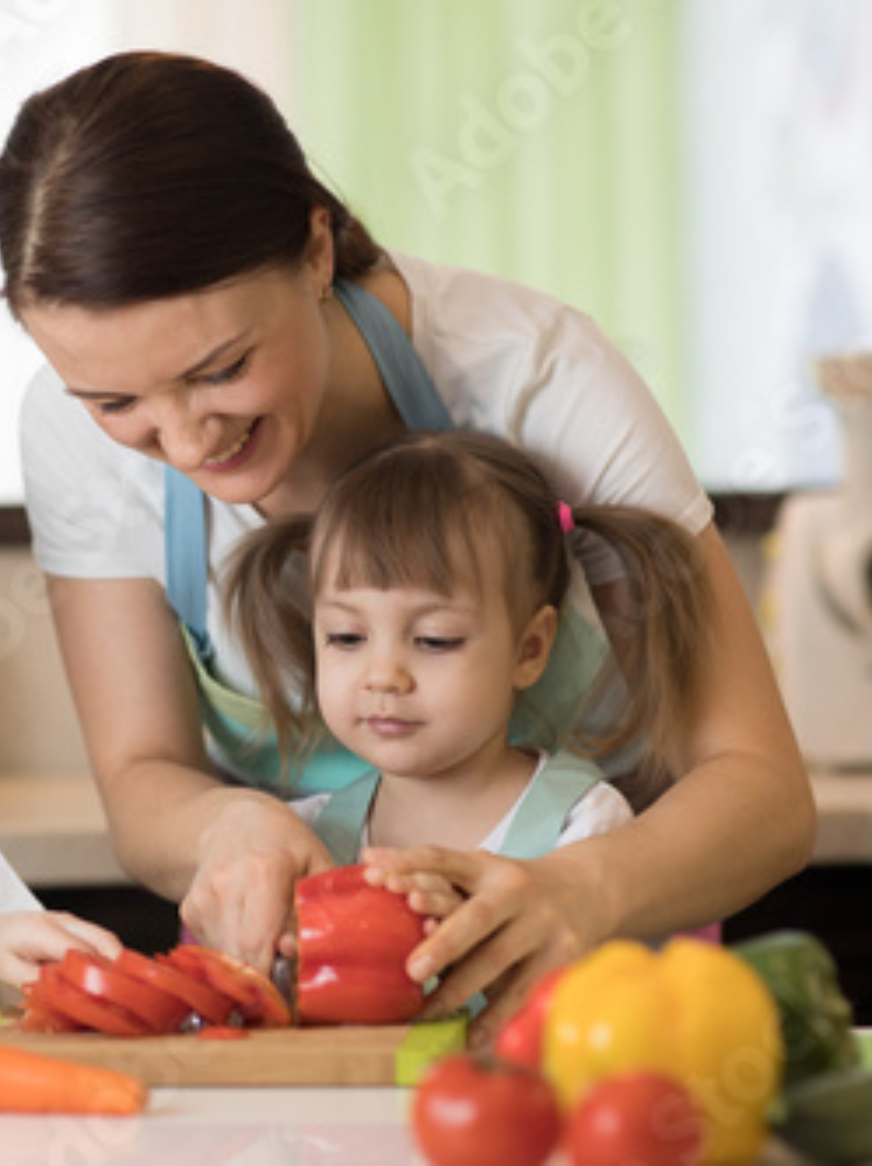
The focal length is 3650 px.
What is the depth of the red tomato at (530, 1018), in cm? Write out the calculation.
Opposite edges: (555, 969), (526, 1069)
Physical size ≈ 4.6 cm
Size in pixels = √((555 - 526)² + (1069 - 969)²) = 104 px
Depth = focal length × physical size / size in pixels = 3650 × 4.6 / 104 = 161.4 cm
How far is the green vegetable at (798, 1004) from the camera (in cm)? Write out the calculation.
Opposite edges: (775, 931), (828, 1073)
Physical size ≈ 6.8 cm
Size in pixels = √((828 - 775)² + (1073 - 931)²) = 152 px
Depth = focal length × physical size / size in pixels = 3650 × 6.8 / 152 = 163.3 cm
